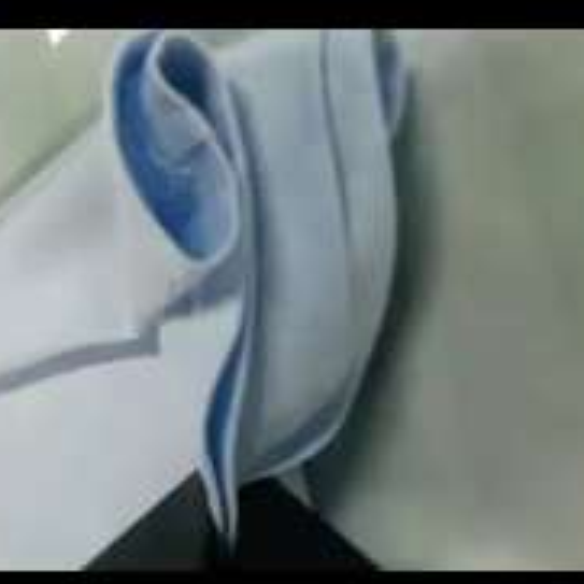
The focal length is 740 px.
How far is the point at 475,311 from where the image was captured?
14.5 centimetres

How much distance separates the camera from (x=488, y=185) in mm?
138

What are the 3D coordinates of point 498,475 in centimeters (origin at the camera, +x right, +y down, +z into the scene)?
(4.0, 3.6, 14.8)

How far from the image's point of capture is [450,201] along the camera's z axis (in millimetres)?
144

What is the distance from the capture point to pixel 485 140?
13.6cm

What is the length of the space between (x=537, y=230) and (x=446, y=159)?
0.070 feet

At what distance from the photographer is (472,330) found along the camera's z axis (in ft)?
0.478

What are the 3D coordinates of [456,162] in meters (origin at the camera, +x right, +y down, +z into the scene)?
(0.030, -0.024, 0.141)

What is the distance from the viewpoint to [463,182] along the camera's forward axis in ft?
0.462

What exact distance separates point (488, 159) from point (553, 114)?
0.013m

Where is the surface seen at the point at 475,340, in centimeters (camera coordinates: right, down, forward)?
(3.5, 0.9, 14.6)

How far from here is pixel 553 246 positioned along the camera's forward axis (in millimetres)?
132

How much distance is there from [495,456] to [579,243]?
0.045 metres

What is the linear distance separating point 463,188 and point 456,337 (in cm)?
2.9

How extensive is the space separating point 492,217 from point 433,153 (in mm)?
17

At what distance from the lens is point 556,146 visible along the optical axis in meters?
0.128

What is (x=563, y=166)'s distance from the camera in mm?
128
